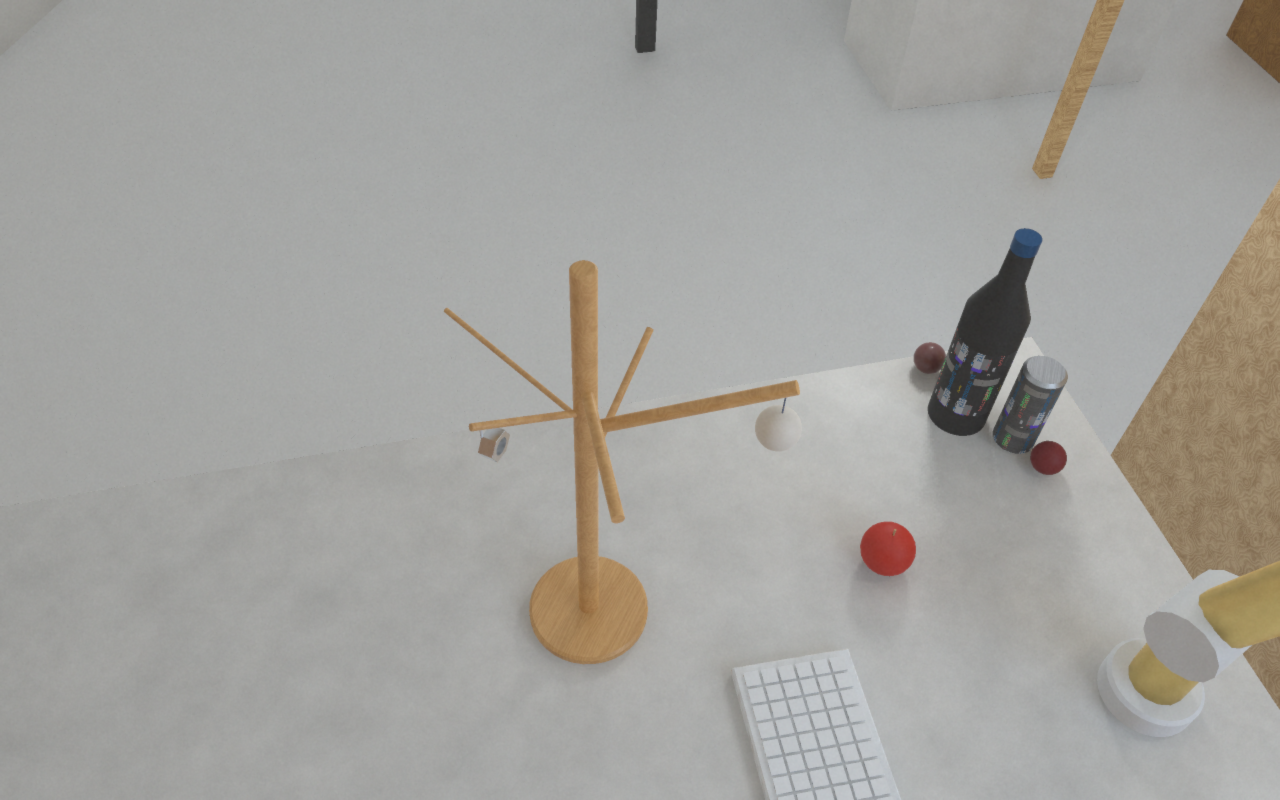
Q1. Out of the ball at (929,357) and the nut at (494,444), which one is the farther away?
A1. The ball.

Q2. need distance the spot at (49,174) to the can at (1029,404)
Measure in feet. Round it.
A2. 8 feet.

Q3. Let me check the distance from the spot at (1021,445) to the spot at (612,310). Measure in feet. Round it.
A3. 4 feet.

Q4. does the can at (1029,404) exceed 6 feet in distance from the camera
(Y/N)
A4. N.

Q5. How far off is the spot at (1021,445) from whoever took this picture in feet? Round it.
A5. 4 feet.

